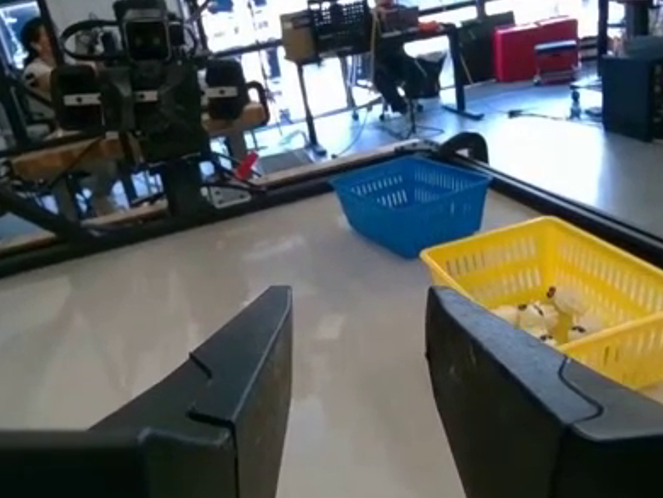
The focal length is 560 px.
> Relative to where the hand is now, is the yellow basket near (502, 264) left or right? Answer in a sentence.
The yellow basket near (502, 264) is positioned to the gripper's right.
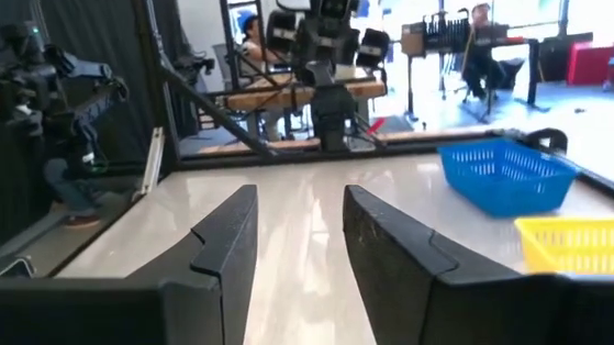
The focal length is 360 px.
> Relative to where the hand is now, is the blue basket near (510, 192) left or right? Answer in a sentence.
The blue basket near (510, 192) is positioned to the gripper's right.
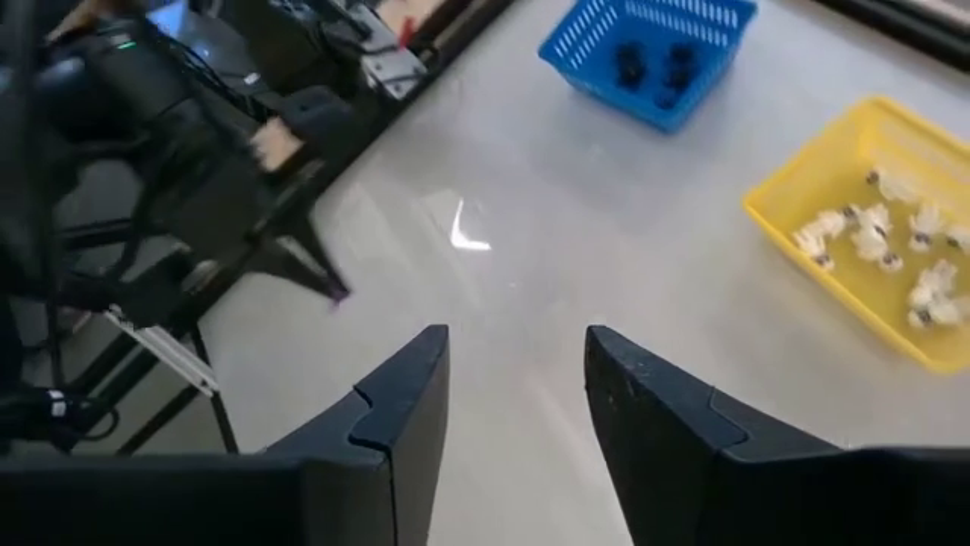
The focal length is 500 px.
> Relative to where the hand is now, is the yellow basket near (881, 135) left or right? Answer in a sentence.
The yellow basket near (881, 135) is positioned to the gripper's right.
